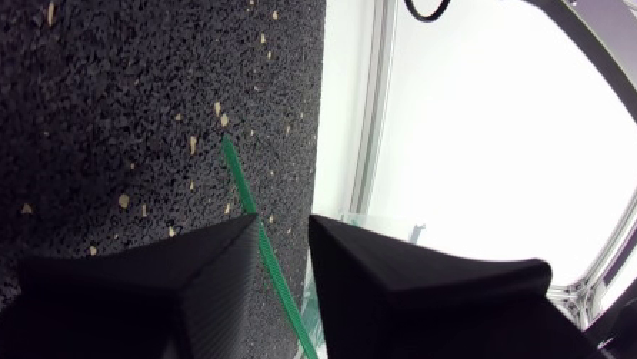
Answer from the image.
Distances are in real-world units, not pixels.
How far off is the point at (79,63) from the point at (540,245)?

About 36.4 inches.

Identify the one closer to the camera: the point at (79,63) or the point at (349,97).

The point at (79,63).

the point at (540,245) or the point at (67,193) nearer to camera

The point at (67,193).

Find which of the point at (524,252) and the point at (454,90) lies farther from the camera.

The point at (524,252).

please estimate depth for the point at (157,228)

About 4.5 inches.

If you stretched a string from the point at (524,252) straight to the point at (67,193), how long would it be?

About 36.0 inches.

